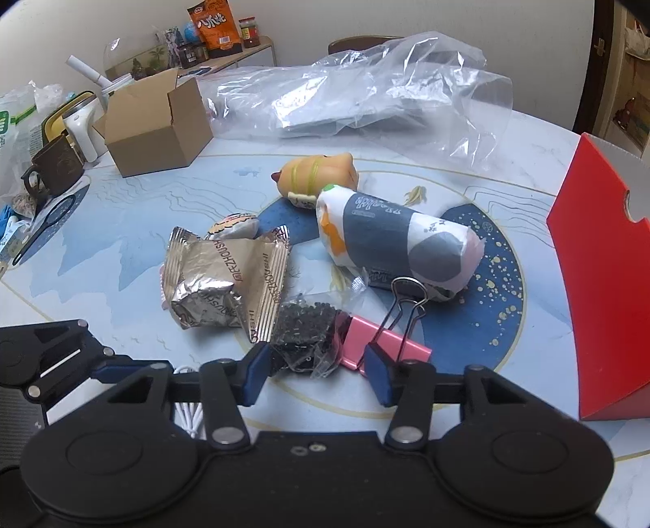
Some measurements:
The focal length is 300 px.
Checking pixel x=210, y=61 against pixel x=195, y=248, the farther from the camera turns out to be pixel x=210, y=61.
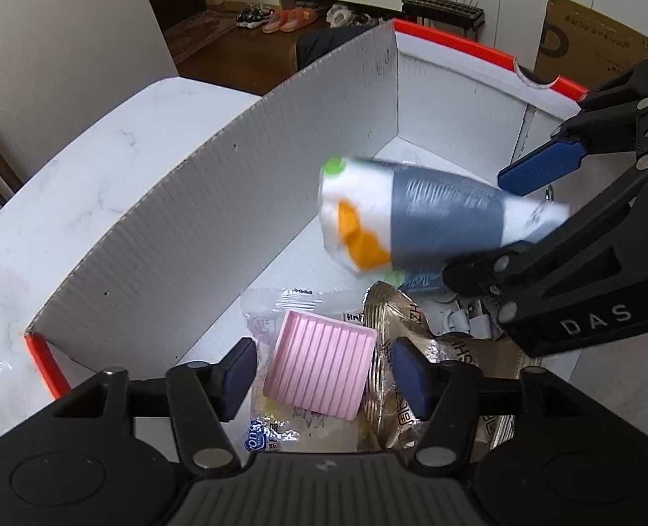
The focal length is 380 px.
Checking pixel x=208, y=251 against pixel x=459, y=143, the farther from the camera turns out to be pixel x=459, y=143.
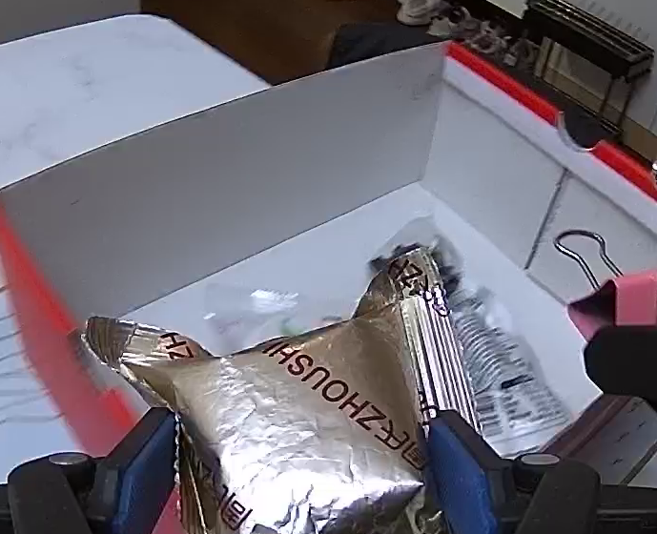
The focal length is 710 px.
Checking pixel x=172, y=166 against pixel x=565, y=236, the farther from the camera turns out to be pixel x=565, y=236.
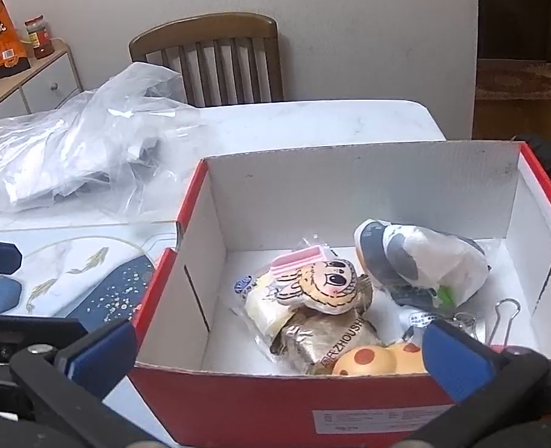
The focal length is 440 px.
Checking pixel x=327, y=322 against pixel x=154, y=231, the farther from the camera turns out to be pixel x=154, y=231.
